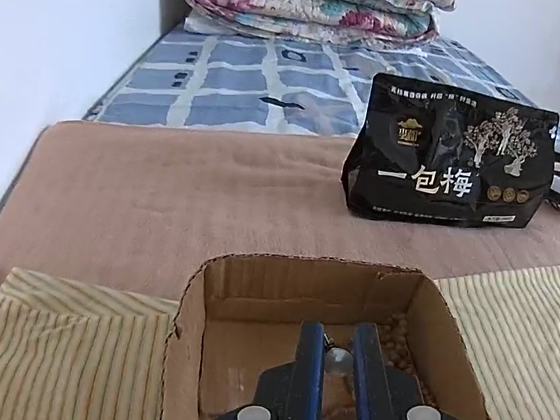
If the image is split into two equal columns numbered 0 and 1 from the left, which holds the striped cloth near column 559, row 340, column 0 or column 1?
column 1
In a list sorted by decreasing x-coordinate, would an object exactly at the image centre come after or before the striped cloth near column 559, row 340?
after
